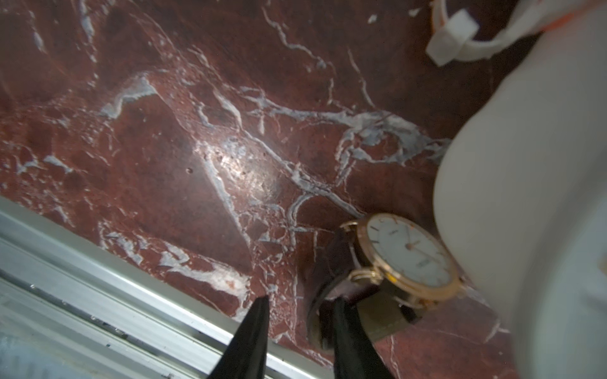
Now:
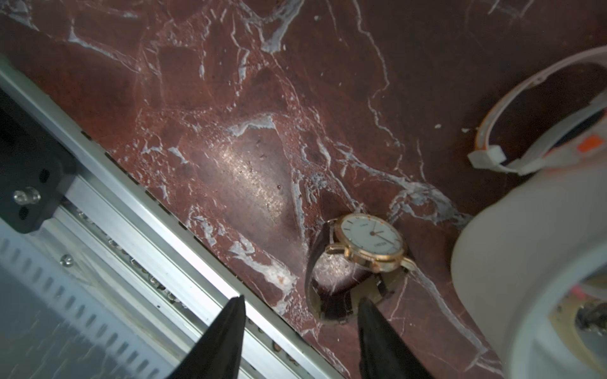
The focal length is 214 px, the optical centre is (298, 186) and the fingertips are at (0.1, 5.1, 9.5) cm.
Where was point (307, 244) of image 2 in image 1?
[247, 234]
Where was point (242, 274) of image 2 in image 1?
[184, 288]
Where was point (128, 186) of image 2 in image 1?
[22, 219]
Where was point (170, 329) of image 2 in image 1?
[128, 368]
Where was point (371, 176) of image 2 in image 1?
[300, 121]
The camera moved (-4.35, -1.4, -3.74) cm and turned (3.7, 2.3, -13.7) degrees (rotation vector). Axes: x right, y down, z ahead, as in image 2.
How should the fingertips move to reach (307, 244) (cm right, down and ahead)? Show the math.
In image 1: (247, 234)
Lens distortion: small
Corrected for the turn = (247, 234) rotated by (-3.7, -2.3, 13.7) degrees = (225, 234)
Parallax in x = 225 - 307 = -82 px
Pixels from centre = 225 - 298 = -73 px
Depth = (focal length · move right - pixels from centre · move ahead) / parallax = (214 · (-4.35) - (-73) · (-3.74)) / (-82) = (-930.9 - 273.02) / (-82) = -1203.92 / (-82) = 14.7 cm
Right of the camera ≈ 0.6 cm
Down from the camera ≈ 3.7 cm
Offset = (right, down, depth) - fingertips = (0.6, 3.7, 14.7) - (0.1, 5.1, 9.5) = (0.5, -1.4, 5.2) cm
Between the fingers? no
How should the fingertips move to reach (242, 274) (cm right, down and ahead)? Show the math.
In image 1: (184, 288)
Lens distortion: small
Corrected for the turn = (184, 288) rotated by (-3.7, -2.3, 13.7) degrees = (145, 275)
Parallax in x = 145 - 242 = -97 px
Pixels from centre = 145 - 298 = -153 px
Depth = (focal length · move right - pixels from centre · move ahead) / parallax = (214 · (-4.35) - (-153) · (-3.74)) / (-97) = (-930.9 - 572.22) / (-97) = -1503.12 / (-97) = 15.5 cm
Right of the camera ≈ -4.1 cm
Down from the camera ≈ 5.9 cm
Offset = (right, down, depth) - fingertips = (-4.1, 5.9, 15.5) - (0.1, 5.1, 9.5) = (-4.2, 0.8, 6.0) cm
Between the fingers? no
